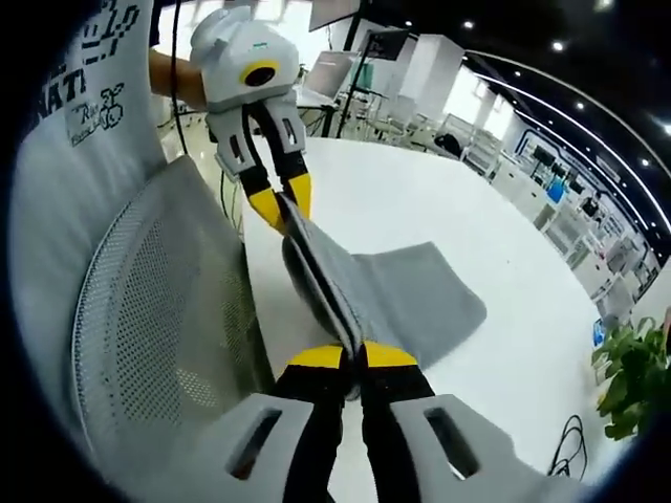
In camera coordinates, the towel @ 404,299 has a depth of 32cm.
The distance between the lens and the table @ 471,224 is 57cm.
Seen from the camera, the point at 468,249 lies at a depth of 47cm.
